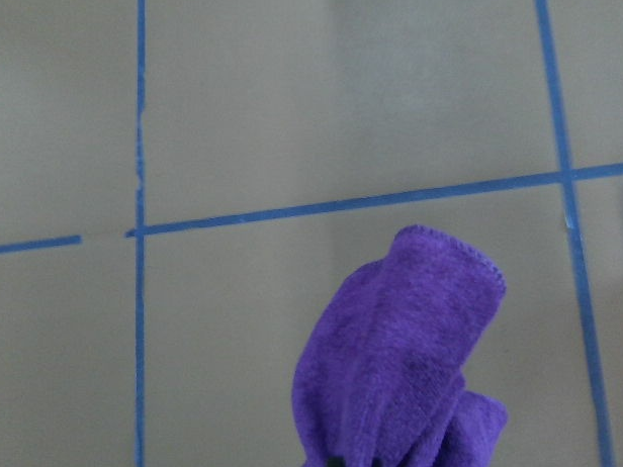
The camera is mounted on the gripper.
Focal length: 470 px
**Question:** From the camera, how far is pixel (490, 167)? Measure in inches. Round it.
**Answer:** Roughly 16 inches.

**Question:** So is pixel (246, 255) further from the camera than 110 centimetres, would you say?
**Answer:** No

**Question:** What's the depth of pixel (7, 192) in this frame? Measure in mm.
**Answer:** The depth is 533 millimetres.

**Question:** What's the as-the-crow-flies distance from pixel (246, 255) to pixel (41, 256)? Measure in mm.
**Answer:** That's roughly 238 millimetres.

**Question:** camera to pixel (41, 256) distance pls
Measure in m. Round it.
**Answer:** The depth is 0.51 metres.

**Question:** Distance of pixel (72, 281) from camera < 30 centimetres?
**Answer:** No

